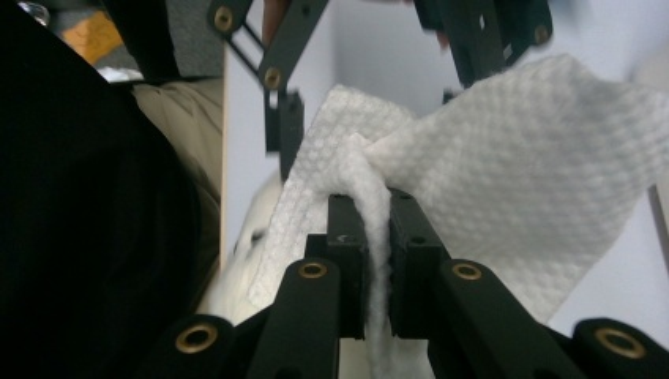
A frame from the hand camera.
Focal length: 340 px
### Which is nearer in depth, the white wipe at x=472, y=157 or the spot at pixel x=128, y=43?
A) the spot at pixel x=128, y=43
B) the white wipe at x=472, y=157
B

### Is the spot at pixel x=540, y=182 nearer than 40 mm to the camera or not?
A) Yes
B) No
B

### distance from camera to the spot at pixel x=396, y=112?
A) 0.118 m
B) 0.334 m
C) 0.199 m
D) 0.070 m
A

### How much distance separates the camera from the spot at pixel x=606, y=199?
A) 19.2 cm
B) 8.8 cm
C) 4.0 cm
B

